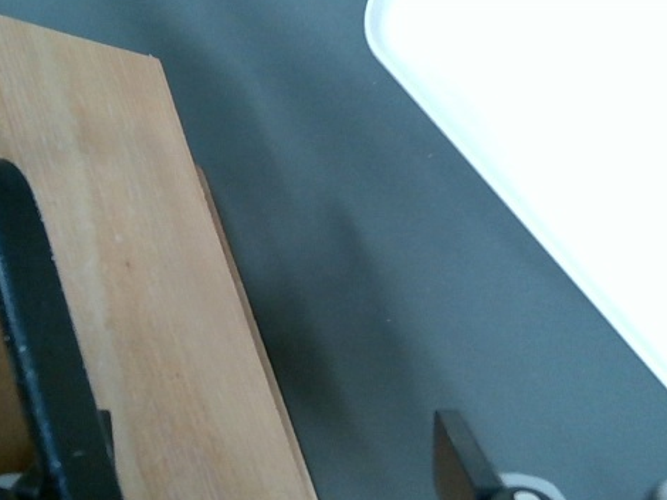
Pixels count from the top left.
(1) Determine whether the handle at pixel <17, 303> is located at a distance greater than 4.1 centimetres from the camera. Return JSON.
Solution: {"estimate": true}
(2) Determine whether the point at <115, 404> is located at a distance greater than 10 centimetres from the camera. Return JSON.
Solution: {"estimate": true}
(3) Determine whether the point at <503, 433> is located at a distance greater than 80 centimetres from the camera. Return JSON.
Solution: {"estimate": false}
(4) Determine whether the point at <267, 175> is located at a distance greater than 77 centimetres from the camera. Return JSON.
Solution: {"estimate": false}
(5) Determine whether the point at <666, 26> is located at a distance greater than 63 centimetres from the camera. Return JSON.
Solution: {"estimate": false}
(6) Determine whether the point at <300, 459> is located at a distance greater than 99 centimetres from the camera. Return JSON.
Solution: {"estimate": false}
